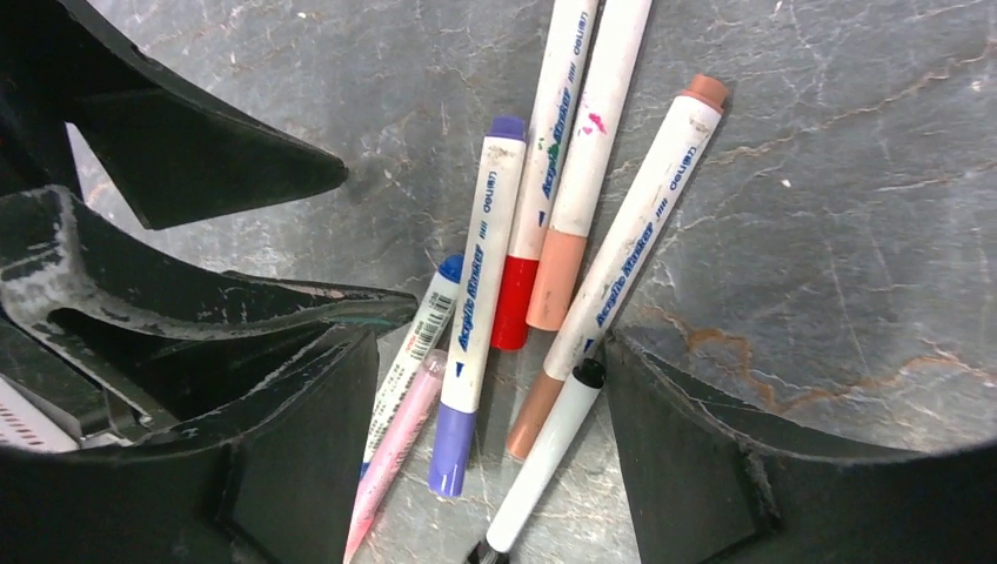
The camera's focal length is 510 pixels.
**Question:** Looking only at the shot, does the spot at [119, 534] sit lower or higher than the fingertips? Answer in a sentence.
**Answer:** The spot at [119, 534] is lower in the shot.

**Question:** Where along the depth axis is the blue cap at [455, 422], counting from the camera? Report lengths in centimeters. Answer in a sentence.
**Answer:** It's about 16.9cm away.

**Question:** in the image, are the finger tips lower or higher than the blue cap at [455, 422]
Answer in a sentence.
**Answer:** The finger tips are higher in the image.

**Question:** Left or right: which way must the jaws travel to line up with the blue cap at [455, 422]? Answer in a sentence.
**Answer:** For the blue cap at [455, 422], it's left.

